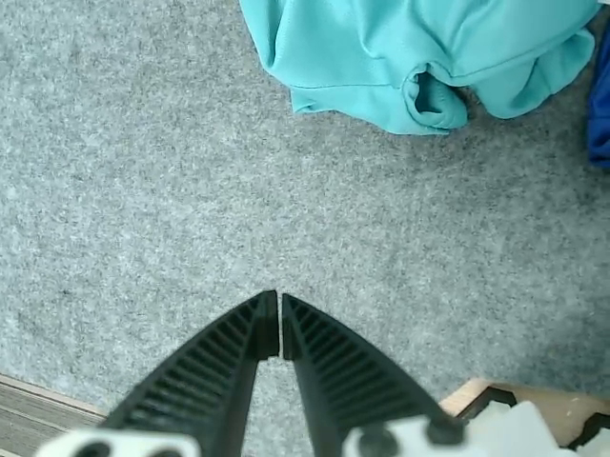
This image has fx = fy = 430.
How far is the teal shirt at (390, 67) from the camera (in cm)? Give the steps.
Real span ~ 14.8 cm
Edge pixels: (263, 67), (584, 67)
Apparent span = 584 - 263 = 321 px
Distance = focal length * real span / apparent span = 430 * 14.8 / 321 = 19.8 cm
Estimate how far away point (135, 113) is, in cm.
26.9
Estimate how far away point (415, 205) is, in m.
0.235
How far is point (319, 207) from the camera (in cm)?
24.8
